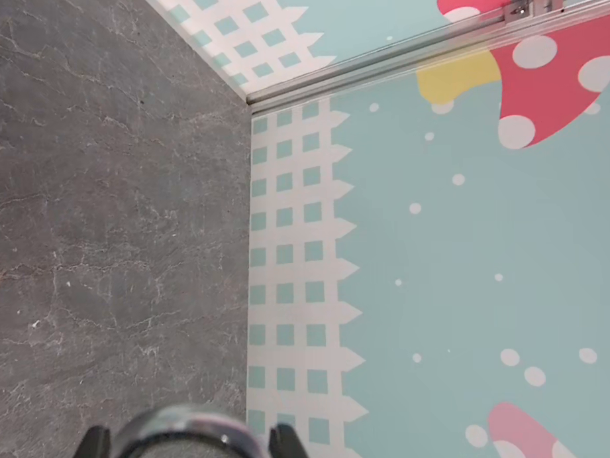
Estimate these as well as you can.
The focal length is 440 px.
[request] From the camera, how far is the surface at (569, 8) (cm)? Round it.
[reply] About 67 centimetres.
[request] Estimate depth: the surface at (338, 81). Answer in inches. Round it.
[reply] Depth: 31 inches.
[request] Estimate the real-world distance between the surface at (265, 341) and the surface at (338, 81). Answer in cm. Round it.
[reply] I'd say 42 centimetres.
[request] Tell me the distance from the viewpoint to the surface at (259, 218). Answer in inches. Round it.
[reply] It's 31 inches away.
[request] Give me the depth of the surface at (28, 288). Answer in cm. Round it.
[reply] Roughly 34 centimetres.
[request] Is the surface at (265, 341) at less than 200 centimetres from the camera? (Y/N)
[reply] Y
